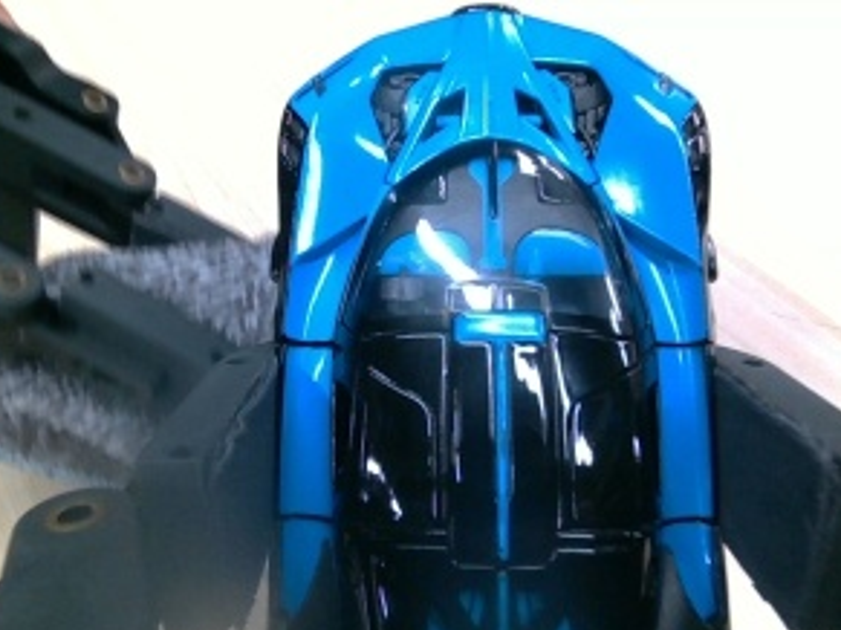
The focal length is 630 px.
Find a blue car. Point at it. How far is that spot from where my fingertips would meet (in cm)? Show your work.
Where the fingertips would meet: at (479, 382), depth ≈ 11.2 cm
Blue car: at (495, 258), depth ≈ 8.1 cm
Forward = object depth − fingertip depth = 8.1 − 11.2 = -3.1 cm
Right of the fingertips ≈ 0.0 cm
Down from the fingertips ≈ -1.8 cm
Total distance = √(forward² + right² + down²) = √((-3.1)² + 0.0² + (-1.8)²) = 3.6 cm
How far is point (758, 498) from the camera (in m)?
0.07
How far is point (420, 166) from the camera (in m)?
0.08
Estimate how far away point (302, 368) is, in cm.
8.1
